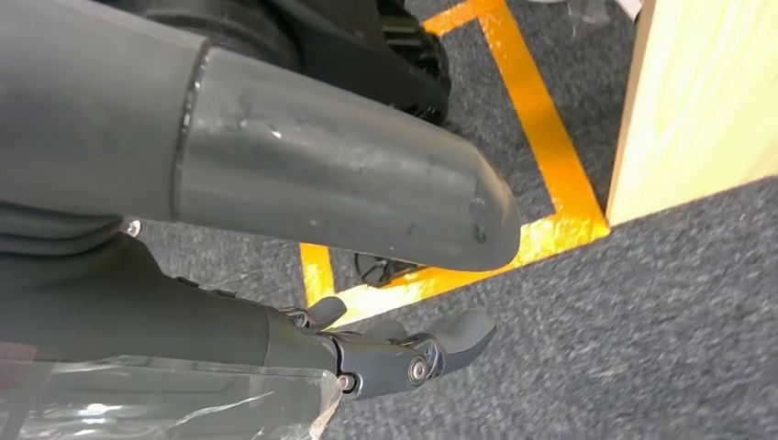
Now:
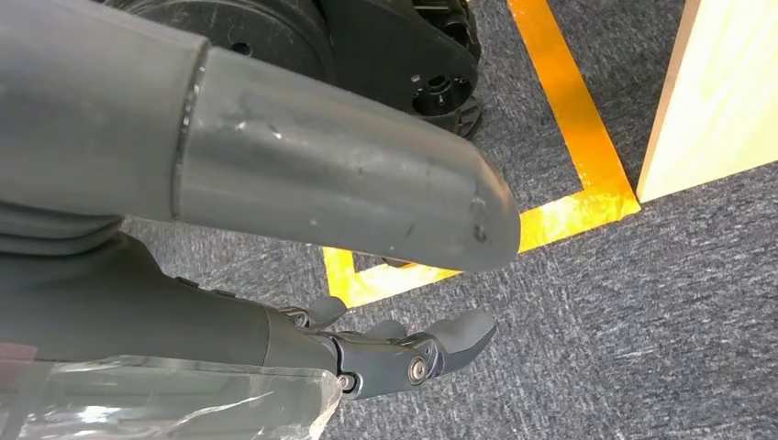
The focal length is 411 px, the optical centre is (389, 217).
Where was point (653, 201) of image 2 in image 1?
[622, 224]
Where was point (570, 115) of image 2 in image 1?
[543, 141]
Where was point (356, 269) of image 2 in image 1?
[336, 290]
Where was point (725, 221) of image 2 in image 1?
[688, 244]
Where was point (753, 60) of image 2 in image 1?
[700, 96]
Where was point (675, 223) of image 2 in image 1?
[642, 246]
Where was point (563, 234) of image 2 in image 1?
[538, 256]
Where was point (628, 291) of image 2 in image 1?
[600, 312]
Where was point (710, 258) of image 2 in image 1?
[675, 280]
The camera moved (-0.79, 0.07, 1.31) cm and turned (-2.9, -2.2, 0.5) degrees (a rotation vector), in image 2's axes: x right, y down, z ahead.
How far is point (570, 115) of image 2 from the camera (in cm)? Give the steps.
In image 1: (543, 141)
Lens distortion: small
Corrected for the turn = (543, 141) rotated by (2.9, 2.2, -0.5) degrees = (562, 116)
Shift in x = 562 - 570 = -8 px, too small to triangulate
Depth ≈ 73.6 cm
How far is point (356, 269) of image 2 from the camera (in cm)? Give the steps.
In image 1: (336, 290)
Lens distortion: small
Corrected for the turn = (336, 290) rotated by (2.9, 2.2, -0.5) degrees = (353, 269)
Shift in x = 353 - 356 = -3 px, too small to triangulate
Depth ≈ 83.1 cm
